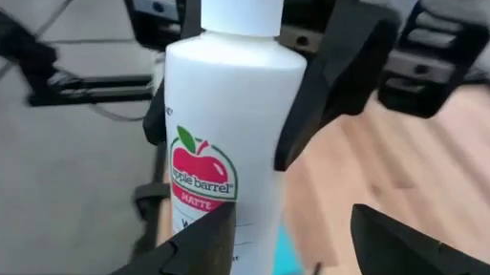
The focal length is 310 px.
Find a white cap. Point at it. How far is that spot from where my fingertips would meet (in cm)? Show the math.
Where the fingertips would meet: pixel (294, 216), depth ≈ 10.9 cm
White cap: pixel (240, 11), depth ≈ 9.4 cm
Forward = object depth - fingertip depth = 9.4 - 10.9 = -1.5 cm
Right of the fingertips ≈ -1.8 cm
Down from the fingertips ≈ -6.5 cm
Total distance = √(forward² + right² + down²) = √((-1.5)² + (-1.8)² + (-6.5)²) = 6.9 cm
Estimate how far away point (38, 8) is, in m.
3.318
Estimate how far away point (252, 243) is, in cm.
12.1
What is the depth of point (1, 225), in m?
1.399
